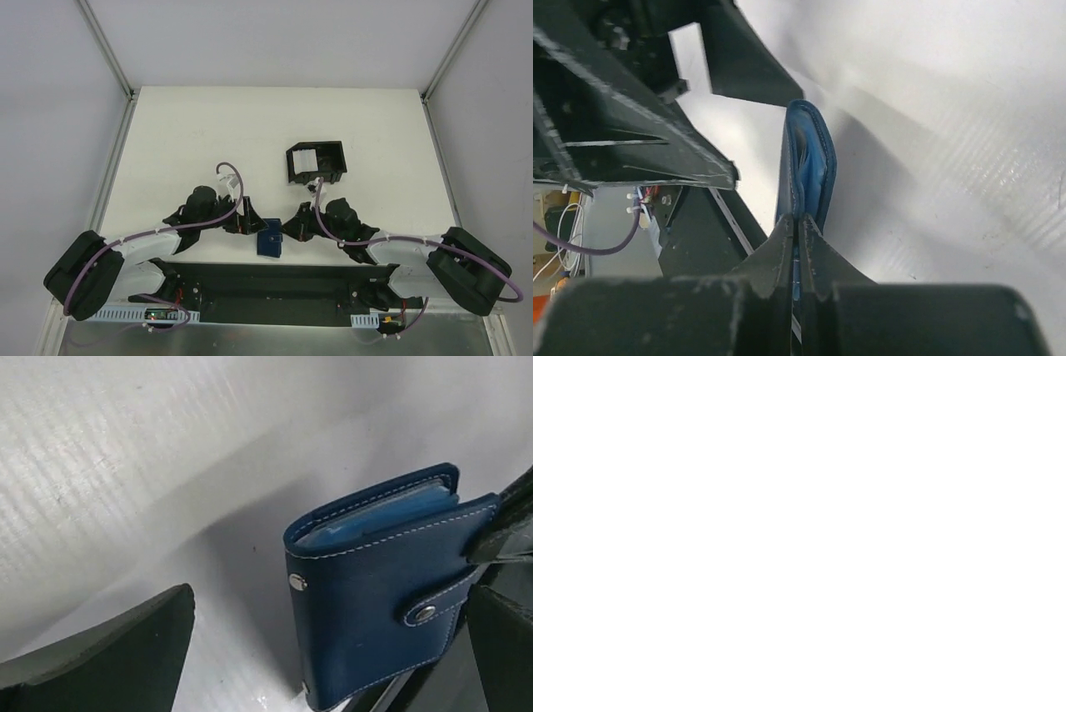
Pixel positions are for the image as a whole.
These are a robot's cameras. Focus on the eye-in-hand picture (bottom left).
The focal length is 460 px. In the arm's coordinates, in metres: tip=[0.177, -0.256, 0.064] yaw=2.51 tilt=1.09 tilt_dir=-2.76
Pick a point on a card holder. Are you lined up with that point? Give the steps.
Card holder: pixel (372, 594)
Going straight down, the gripper lands at: (301, 593)
Gap right in the image ≈ 0.028 m
Gap up in the image ≈ -0.003 m
Image right, in the arm's axes = (cos(yaw), sin(yaw)) = (cos(2.51), sin(2.51)) = (-0.807, 0.590)
Image up, in the arm's axes = (-sin(yaw), cos(yaw)) = (-0.590, -0.807)
Move = gap right · image right + gap up · image up = 0.028 · (-0.807, 0.590) + (-0.003) · (-0.590, -0.807) = (-0.021, 0.019) m
New position = tip + move = (0.177, -0.256) + (-0.021, 0.019) = (0.156, -0.237) m
Distance to move = √((-0.021)² + 0.019²) = 0.028 m
Lined up (within 0.02 m)? 0.028 ≥ 0.02, so no
